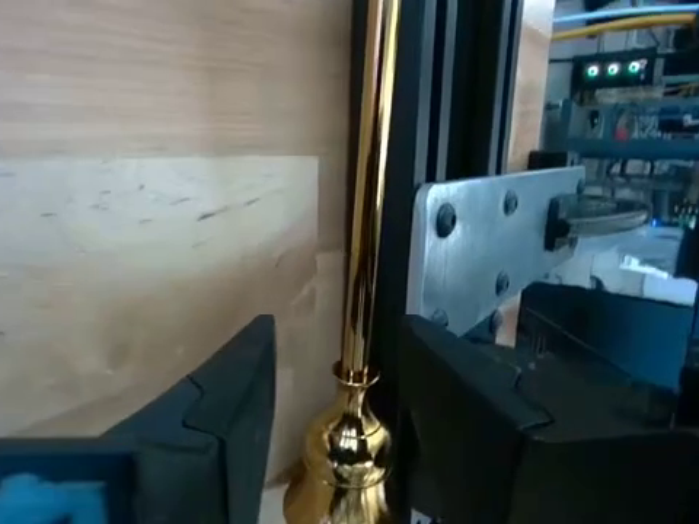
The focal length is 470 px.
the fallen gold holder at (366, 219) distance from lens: 11 cm
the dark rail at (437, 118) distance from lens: 13 cm
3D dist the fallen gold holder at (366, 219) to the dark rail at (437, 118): 4 cm
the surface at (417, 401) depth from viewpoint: 10 cm
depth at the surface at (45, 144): 7 cm
